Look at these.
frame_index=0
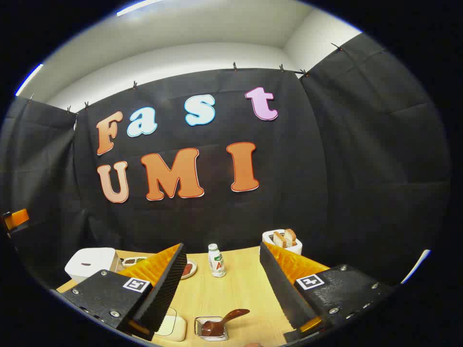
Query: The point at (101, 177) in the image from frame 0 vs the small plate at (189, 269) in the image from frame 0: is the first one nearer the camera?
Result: Nope
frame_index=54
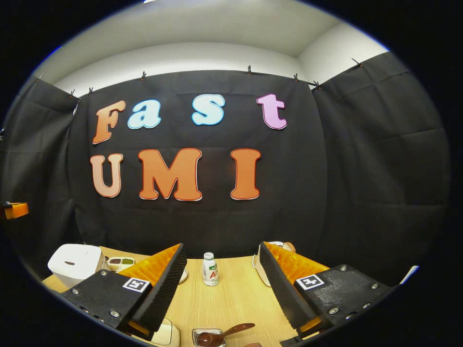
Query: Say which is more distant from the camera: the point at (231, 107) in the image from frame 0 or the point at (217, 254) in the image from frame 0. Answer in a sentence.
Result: As for the point at (231, 107) in the image from frame 0 and the point at (217, 254) in the image from frame 0, the farther away is the point at (231, 107) in the image from frame 0.
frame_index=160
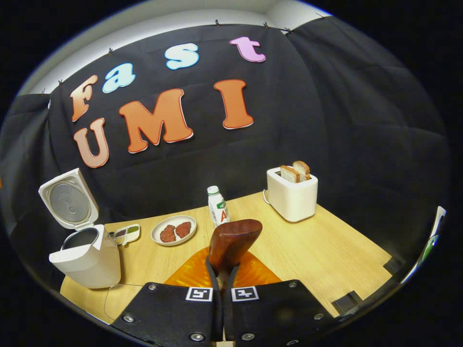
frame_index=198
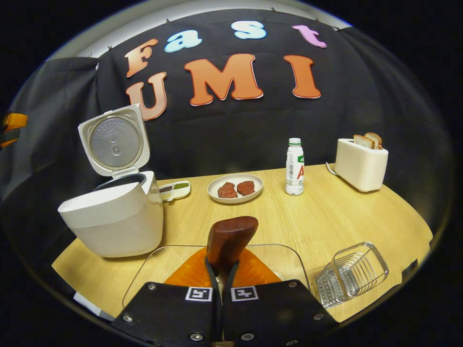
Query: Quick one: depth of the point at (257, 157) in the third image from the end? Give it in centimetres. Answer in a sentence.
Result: The point at (257, 157) in the third image from the end sits 83.1 cm from the camera.
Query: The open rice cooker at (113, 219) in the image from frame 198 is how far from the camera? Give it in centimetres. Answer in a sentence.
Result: The z-distance from the camera to the open rice cooker at (113, 219) in the image from frame 198 is 20.5 cm.
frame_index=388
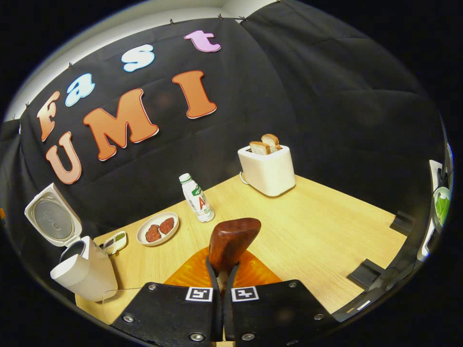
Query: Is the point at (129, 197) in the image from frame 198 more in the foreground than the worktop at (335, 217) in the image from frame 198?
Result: Yep
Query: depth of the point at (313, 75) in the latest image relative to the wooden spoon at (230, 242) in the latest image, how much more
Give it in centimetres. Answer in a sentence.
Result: How much farther the point at (313, 75) in the latest image is than the wooden spoon at (230, 242) in the latest image from the camera: 45.1 cm.
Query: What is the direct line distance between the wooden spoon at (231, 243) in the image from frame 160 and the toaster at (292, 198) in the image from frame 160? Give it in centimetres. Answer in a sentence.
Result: Between the wooden spoon at (231, 243) in the image from frame 160 and the toaster at (292, 198) in the image from frame 160, the distance is 40.6 cm.
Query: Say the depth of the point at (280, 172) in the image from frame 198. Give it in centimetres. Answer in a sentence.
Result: The camera sees the point at (280, 172) in the image from frame 198 at a depth of 67.8 cm.
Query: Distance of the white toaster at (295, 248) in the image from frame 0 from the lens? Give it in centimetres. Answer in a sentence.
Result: The depth of the white toaster at (295, 248) in the image from frame 0 is 43.9 cm.
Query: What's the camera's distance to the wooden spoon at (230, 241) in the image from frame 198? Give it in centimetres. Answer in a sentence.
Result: The depth of the wooden spoon at (230, 241) in the image from frame 198 is 8.2 cm.
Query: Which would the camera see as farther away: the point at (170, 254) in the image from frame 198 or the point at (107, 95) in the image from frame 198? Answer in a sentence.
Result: Of the two, the point at (170, 254) in the image from frame 198 and the point at (107, 95) in the image from frame 198, the farther is the point at (107, 95) in the image from frame 198.
